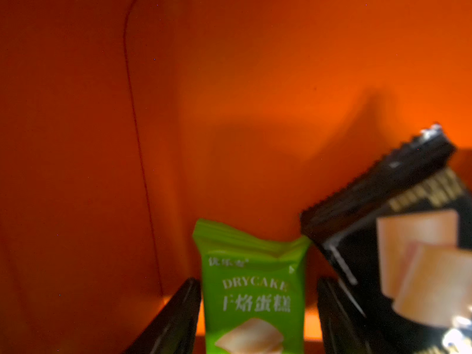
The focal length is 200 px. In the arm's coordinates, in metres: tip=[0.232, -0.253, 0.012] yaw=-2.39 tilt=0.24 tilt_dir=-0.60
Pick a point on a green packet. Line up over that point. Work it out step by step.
Green packet: at (251, 306)
Spot straight below the gripper: (260, 285)
Offset right in the image ≈ -0.004 m
Offset up in the image ≈ -0.001 m
Image right, in the arm's axes = (cos(yaw), sin(yaw)) = (cos(-2.39), sin(-2.39)) = (-0.731, -0.683)
Image up, in the arm's axes = (-sin(yaw), cos(yaw)) = (0.683, -0.731)
Move = offset right × image right + offset up × image up = -0.004 × (-0.731, -0.683) + (-0.001) × (0.683, -0.731) = (0.002, 0.003) m
Target = tip + move = (0.232, -0.253) + (0.002, 0.003) = (0.234, -0.250) m
Distance to move = √(0.002² + 0.003²) = 0.004 m
Lined up to begin with (within 0.02 m)? 0.004 < 0.02, so yes
